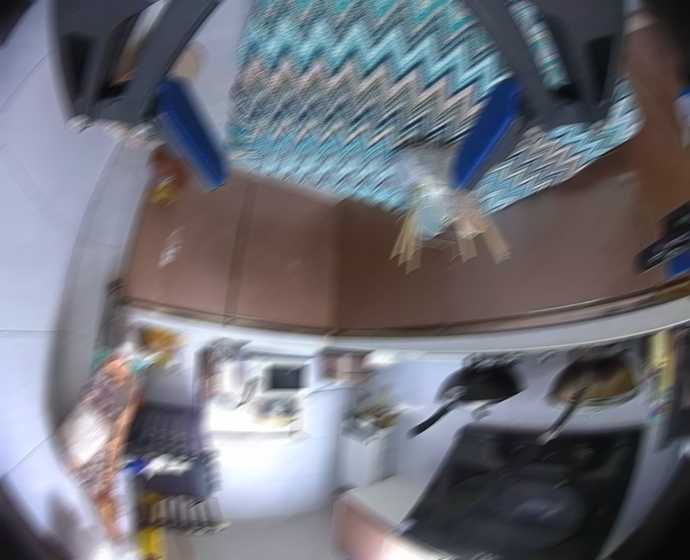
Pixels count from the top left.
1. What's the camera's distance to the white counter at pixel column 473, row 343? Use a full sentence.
Seen from the camera, the white counter at pixel column 473, row 343 lies at a depth of 56.7 centimeters.
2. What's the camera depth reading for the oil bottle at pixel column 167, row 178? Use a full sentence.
The oil bottle at pixel column 167, row 178 lies at roughly 80.2 centimeters from the camera.
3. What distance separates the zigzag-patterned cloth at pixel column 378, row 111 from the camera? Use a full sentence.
Looking through the camera, the zigzag-patterned cloth at pixel column 378, row 111 is about 34.0 centimeters away.
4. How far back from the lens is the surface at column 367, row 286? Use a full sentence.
The surface at column 367, row 286 has a depth from the camera of 100.7 centimeters.
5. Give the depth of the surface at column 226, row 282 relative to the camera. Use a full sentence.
In this image, the depth of the surface at column 226, row 282 is roughly 97.4 centimeters.
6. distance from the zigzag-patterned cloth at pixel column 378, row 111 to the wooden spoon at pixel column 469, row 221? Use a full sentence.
A straight line from the zigzag-patterned cloth at pixel column 378, row 111 to the wooden spoon at pixel column 469, row 221 would be 22.1 centimeters long.
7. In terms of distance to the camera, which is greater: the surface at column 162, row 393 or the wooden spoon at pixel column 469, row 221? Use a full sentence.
Measured from the camera, the farther of the surface at column 162, row 393 and the wooden spoon at pixel column 469, row 221 is the surface at column 162, row 393.
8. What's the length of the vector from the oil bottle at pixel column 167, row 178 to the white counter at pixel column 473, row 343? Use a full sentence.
Measured in 3D, the distance from the oil bottle at pixel column 167, row 178 to the white counter at pixel column 473, row 343 is 112.0 centimeters.
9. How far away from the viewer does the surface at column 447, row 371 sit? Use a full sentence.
The camera's distance to the surface at column 447, row 371 comes out to 121.4 centimeters.
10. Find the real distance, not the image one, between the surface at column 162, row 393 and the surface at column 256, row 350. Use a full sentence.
Between the surface at column 162, row 393 and the surface at column 256, row 350, the distance is 64.8 centimeters.
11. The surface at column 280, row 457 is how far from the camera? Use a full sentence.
The z-distance from the camera to the surface at column 280, row 457 is 140.7 centimeters.
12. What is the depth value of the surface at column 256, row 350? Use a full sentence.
The surface at column 256, row 350 is at a depth of 148.3 centimeters.
